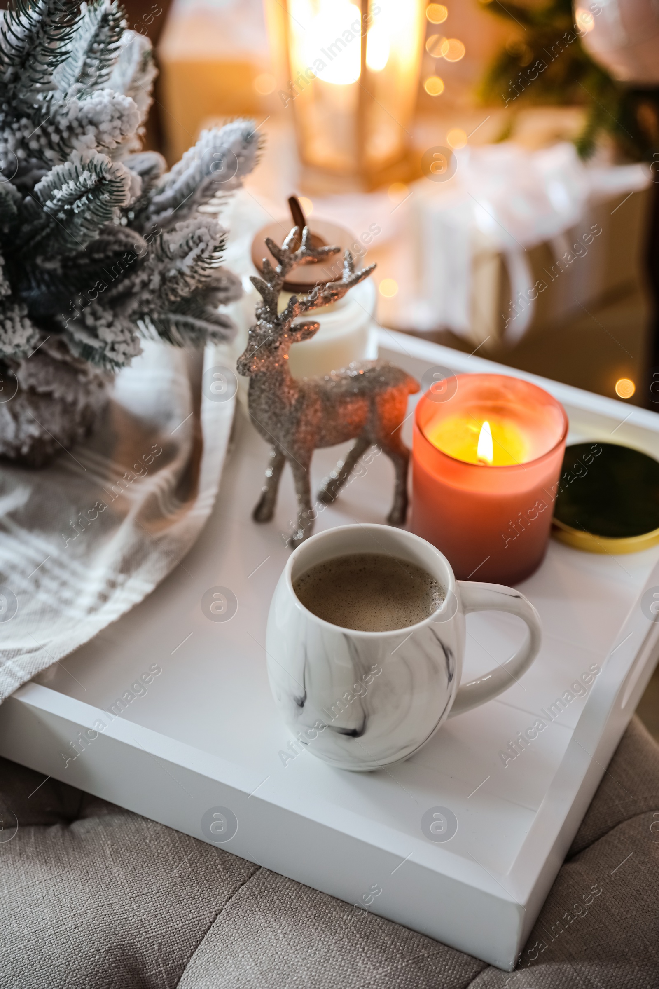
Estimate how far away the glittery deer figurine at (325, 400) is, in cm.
63.7
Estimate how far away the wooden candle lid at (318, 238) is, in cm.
67.5
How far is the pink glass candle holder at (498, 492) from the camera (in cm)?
64.3
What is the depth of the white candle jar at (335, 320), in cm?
72.4
